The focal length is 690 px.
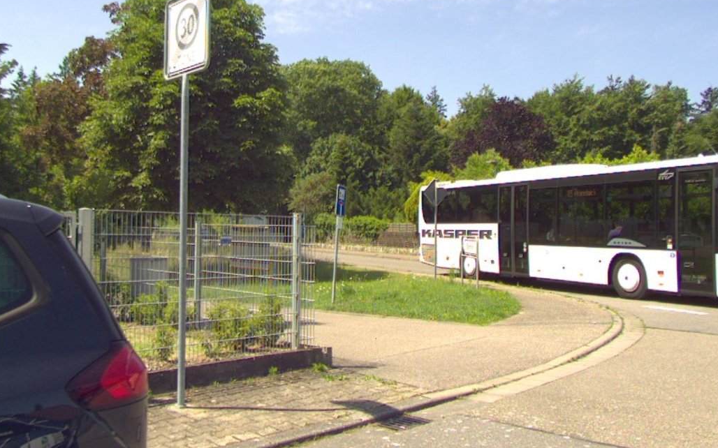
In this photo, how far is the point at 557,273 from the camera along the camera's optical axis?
19.5 meters

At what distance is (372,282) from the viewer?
1901cm

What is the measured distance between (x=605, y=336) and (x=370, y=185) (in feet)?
189

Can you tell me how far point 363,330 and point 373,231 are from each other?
1446 inches

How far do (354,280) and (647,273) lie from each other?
7.10 meters

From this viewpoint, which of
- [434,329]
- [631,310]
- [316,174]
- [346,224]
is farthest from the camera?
[316,174]

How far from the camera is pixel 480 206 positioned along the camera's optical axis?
84.6 feet

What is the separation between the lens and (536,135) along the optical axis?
59164mm

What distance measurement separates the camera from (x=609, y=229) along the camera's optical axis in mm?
17738

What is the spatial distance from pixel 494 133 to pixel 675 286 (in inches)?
1872

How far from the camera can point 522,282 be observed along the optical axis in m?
20.1

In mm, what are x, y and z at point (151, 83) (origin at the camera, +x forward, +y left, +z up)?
(19686, 6090, 3989)

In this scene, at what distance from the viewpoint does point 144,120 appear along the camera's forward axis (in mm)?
20783

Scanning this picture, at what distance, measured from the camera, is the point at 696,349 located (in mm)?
9677

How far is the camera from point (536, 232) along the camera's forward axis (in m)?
20.3

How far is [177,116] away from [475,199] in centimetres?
1145

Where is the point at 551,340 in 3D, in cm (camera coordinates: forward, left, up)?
(977, -250, -150)

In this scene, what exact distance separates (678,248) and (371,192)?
132 ft

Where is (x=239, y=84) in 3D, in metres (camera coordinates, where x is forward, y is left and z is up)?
(19.99, 3.51, 3.95)

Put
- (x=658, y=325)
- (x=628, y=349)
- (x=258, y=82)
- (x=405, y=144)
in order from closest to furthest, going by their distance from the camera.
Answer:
(x=628, y=349), (x=658, y=325), (x=258, y=82), (x=405, y=144)

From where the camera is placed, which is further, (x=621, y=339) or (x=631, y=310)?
(x=631, y=310)

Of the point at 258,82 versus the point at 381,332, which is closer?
the point at 381,332

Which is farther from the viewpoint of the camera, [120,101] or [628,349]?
[120,101]
